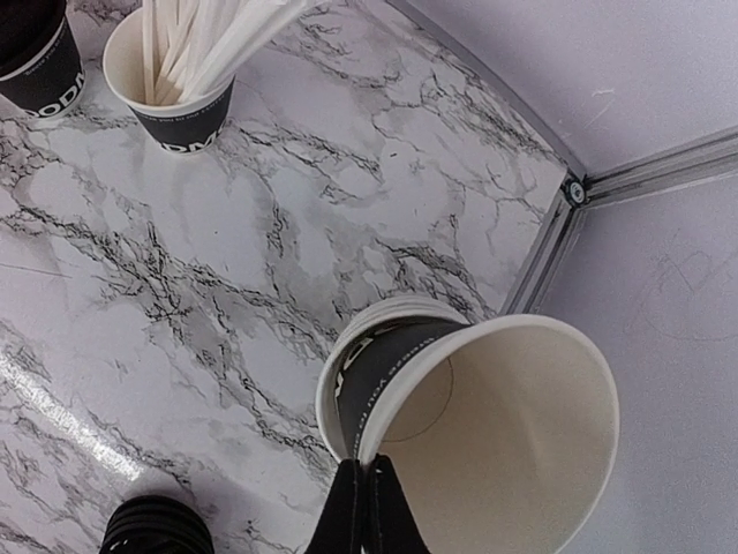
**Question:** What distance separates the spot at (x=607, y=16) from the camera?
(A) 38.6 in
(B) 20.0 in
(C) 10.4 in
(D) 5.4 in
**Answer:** (C)

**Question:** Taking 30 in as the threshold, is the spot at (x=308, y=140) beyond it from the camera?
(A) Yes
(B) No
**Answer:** (B)

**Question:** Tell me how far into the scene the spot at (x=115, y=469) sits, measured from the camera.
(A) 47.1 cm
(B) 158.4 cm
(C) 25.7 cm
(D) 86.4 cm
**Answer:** (C)

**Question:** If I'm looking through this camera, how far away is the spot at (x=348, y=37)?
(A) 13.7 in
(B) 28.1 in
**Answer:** (A)

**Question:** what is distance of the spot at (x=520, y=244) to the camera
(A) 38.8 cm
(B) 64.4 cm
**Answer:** (A)

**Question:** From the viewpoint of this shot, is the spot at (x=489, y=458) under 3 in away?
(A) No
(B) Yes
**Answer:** (A)

